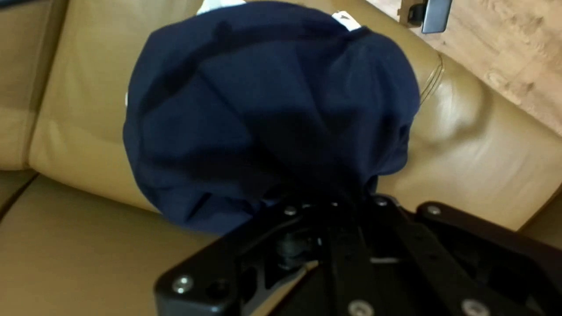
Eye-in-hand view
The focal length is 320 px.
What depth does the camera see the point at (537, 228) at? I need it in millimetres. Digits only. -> 806
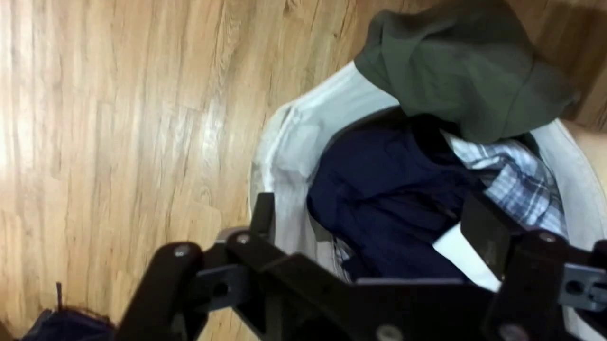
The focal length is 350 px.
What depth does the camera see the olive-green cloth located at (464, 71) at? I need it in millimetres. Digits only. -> 241
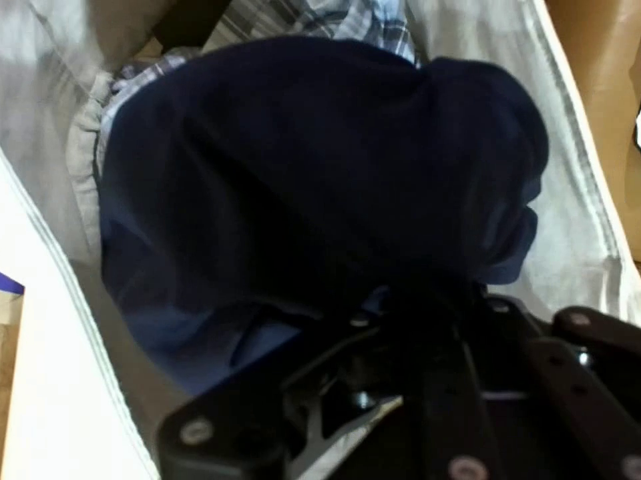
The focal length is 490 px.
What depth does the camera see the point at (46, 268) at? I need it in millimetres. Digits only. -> 197
